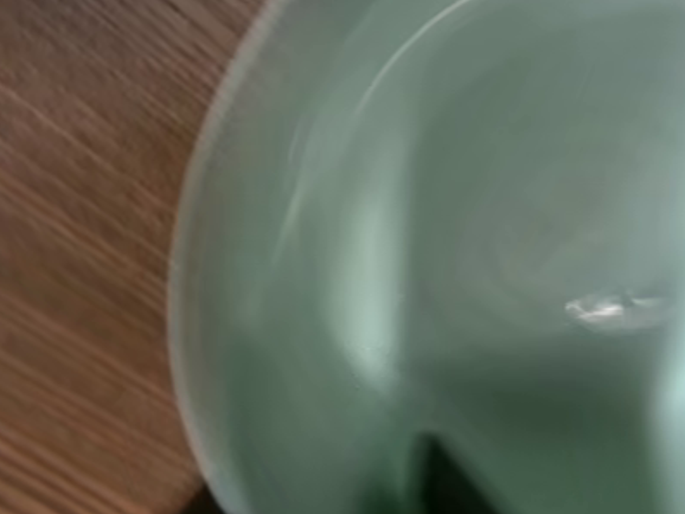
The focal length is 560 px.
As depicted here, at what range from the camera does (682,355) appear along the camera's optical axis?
0.352 feet

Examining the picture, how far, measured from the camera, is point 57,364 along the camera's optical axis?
118mm

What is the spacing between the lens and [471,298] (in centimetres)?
10.3

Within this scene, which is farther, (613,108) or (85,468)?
(85,468)

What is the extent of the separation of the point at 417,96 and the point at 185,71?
4.0 cm

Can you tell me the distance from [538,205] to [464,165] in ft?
0.050

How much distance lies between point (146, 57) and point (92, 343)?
0.059 meters

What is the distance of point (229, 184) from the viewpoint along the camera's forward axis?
9.9cm

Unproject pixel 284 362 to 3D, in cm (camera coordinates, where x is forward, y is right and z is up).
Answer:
(10.6, -1.1, -2.0)

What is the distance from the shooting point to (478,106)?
92mm

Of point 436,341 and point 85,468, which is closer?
point 436,341

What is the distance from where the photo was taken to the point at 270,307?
0.104m

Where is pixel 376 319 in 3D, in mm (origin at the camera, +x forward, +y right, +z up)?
(104, 6, -11)

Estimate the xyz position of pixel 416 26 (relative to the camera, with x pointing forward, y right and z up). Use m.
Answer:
(0.087, 0.011, 0.036)

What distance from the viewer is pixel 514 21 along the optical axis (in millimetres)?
88

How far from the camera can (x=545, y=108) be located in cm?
9.2

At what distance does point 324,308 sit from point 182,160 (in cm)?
3.7

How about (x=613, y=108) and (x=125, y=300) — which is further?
(x=125, y=300)

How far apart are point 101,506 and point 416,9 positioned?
0.421 ft

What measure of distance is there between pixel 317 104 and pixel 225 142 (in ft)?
0.057

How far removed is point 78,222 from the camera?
0.106 metres
